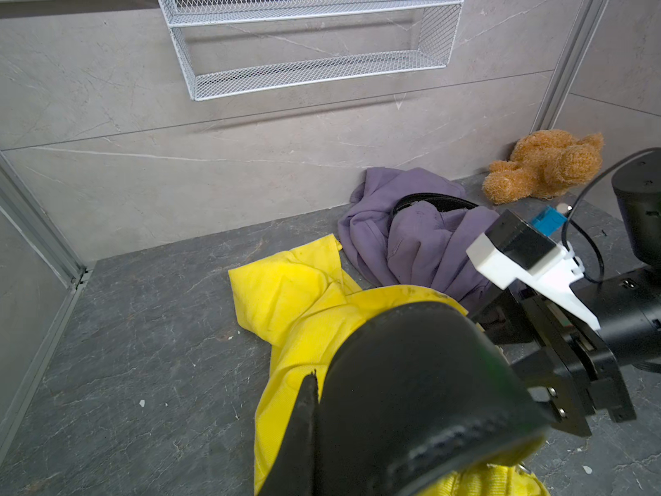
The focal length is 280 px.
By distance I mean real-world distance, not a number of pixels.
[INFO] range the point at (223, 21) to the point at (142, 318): 0.443 meters
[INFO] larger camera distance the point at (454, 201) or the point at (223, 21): The point at (454, 201)
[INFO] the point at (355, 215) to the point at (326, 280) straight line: 0.187 meters
